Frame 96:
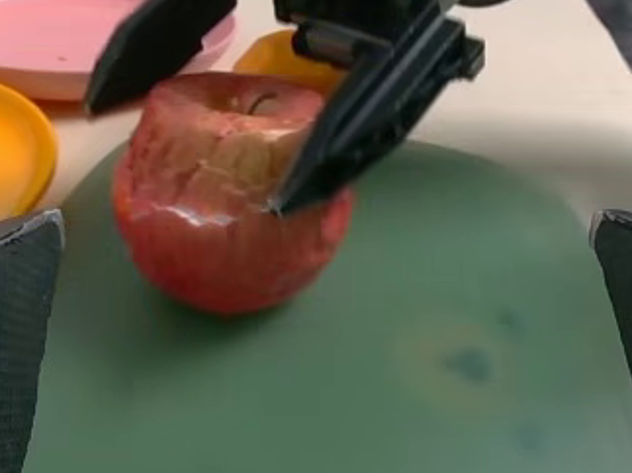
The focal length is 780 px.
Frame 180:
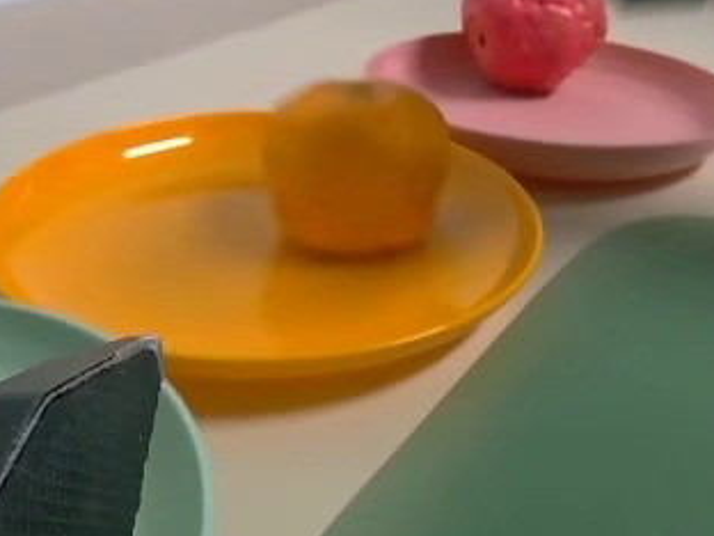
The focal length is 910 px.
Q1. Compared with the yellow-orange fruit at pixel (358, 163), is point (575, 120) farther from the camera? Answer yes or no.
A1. Yes.

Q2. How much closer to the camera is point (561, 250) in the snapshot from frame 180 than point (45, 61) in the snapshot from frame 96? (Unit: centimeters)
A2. 7

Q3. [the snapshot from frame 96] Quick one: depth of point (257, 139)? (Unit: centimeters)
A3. 22

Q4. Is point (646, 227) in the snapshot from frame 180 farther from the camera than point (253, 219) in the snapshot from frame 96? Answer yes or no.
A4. Yes.

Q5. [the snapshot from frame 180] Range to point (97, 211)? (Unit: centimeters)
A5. 35

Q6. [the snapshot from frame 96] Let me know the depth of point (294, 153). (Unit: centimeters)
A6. 22

